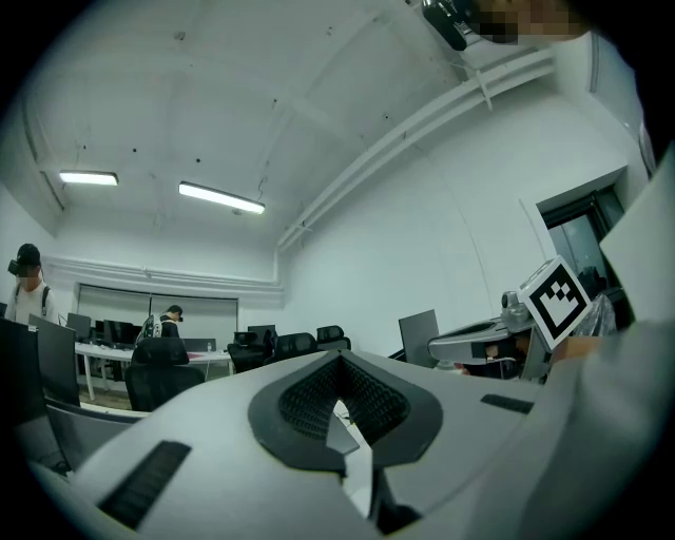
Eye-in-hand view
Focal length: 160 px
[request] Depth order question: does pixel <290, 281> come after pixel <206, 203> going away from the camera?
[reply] Yes.
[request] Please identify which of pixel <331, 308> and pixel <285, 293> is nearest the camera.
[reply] Pixel <331, 308>.
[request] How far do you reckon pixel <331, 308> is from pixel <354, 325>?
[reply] Around 0.50 metres.
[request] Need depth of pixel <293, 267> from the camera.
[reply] Around 3.46 metres.
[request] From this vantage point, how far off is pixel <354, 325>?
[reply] Around 2.03 metres.
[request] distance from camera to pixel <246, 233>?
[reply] Around 3.24 metres.
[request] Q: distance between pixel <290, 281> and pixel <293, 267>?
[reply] Around 0.32 metres.
